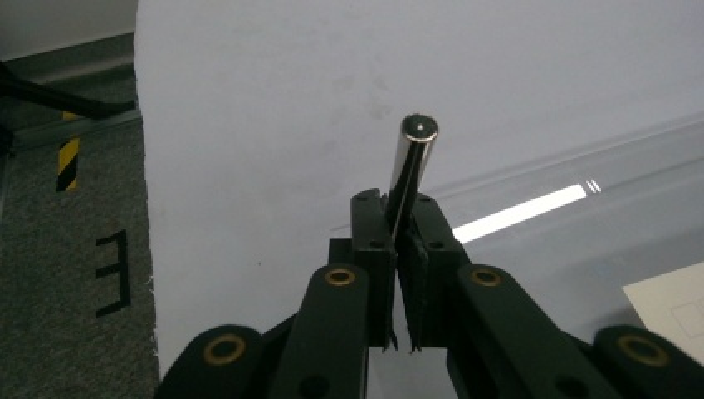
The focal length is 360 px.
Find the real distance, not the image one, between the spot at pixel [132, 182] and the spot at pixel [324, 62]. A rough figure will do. Just about 956 mm.
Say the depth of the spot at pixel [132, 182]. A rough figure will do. Roughly 974 mm.
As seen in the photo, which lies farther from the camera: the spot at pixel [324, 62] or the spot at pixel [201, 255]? Farther: the spot at pixel [324, 62]
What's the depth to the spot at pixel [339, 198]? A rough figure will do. The camera is 164 mm from the spot at pixel [339, 198].
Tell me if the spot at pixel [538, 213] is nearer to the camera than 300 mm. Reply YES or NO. YES
